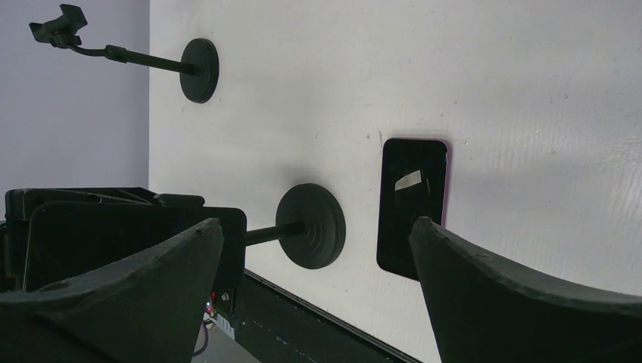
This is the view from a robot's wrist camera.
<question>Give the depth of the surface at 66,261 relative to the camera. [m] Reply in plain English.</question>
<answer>The surface at 66,261 is at a depth of 0.225 metres.</answer>
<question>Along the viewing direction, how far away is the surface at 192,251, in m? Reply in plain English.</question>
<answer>From where the picture was taken, the surface at 192,251 is about 0.106 metres away.</answer>
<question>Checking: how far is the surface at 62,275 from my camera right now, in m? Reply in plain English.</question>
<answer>The range from the camera to the surface at 62,275 is 0.225 metres.</answer>
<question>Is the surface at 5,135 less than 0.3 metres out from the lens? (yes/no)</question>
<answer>No</answer>
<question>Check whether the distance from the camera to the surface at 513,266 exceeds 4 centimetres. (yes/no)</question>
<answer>Yes</answer>
